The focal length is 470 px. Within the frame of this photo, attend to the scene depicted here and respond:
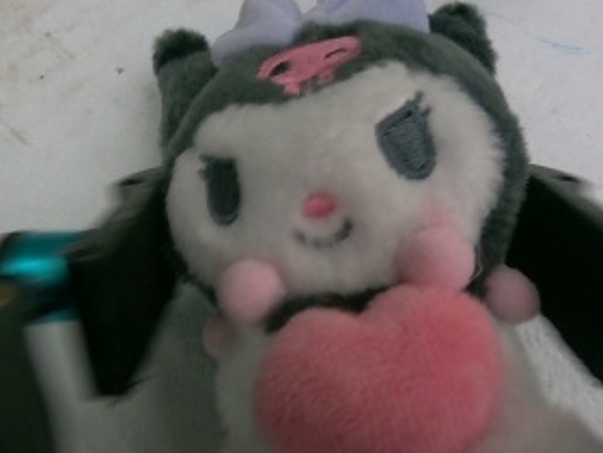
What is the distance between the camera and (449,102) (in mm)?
68

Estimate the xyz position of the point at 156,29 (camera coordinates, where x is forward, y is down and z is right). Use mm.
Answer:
(143, -61, -45)

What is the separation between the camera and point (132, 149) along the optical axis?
12.4cm

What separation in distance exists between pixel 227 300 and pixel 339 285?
16mm

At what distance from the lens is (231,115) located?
0.242 ft

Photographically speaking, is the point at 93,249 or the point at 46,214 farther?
the point at 46,214

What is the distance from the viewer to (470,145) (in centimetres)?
6.7

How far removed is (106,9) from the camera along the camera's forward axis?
0.477 ft

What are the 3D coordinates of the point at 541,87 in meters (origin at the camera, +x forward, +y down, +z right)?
(0.143, -0.043, 0.074)

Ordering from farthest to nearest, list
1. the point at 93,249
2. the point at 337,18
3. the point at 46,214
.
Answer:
the point at 46,214 → the point at 337,18 → the point at 93,249

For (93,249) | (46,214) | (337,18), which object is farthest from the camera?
(46,214)

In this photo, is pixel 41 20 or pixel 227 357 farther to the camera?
pixel 41 20

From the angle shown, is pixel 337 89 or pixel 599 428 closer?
pixel 337 89

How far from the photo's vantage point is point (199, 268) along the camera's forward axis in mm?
71

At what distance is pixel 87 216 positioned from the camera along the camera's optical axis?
11.5cm

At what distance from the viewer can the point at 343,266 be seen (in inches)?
2.61

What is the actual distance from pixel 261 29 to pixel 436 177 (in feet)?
0.147

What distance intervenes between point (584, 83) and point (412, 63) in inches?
4.21

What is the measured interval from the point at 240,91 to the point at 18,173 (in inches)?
3.01

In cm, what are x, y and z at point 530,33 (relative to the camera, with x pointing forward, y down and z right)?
(15.3, -6.4, 7.6)

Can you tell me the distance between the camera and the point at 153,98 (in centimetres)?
13.2

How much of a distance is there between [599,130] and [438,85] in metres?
0.098

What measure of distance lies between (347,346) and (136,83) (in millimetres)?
110
